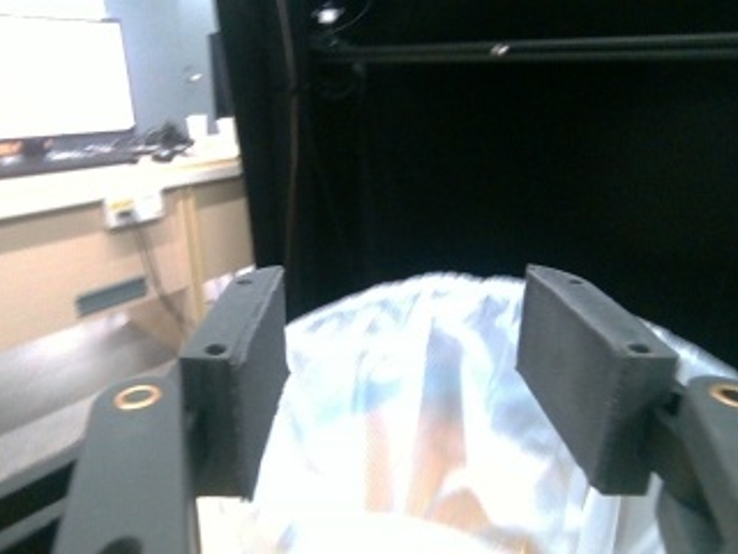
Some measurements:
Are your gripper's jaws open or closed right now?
Your gripper is open, with a wide gap between its two jaws.
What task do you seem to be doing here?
You seem to be positioned at a plastic bag or liner, perhaps to drop something in or take something out, though the exact task isn't clear.
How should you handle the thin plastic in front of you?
Move gently and avoid snagging it, since thin plastic can tear easily.
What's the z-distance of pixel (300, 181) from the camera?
145.4 cm
